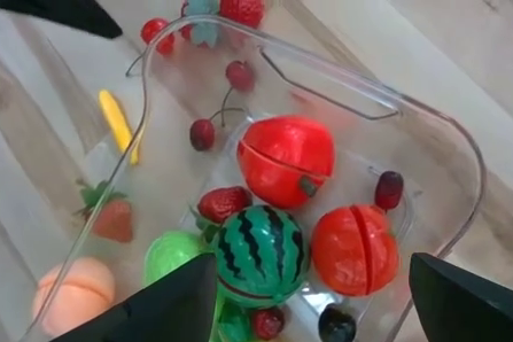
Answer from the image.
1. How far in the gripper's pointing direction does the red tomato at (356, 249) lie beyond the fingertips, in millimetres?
Close to 87 millimetres.
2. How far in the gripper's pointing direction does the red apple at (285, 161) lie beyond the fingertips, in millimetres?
Close to 117 millimetres.
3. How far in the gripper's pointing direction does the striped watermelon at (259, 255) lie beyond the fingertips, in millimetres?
Close to 89 millimetres.
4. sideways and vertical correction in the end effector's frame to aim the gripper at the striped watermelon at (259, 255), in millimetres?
Move the gripper 27 millimetres to the left and 43 millimetres down.
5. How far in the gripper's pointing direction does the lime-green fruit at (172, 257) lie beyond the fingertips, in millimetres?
Close to 110 millimetres.
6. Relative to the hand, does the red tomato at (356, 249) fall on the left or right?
Should be right.
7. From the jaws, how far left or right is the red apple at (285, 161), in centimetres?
Estimate: 1.3 centimetres to the left.
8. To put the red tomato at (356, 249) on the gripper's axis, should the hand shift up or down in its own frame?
In the tool frame, the vertical direction toward the red tomato at (356, 249) is down.
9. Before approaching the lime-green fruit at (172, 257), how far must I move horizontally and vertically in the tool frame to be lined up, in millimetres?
The in-plane displacement from the gripper axis to the lime-green fruit at (172, 257) amounts to 83 millimetres to the left and 56 millimetres down.
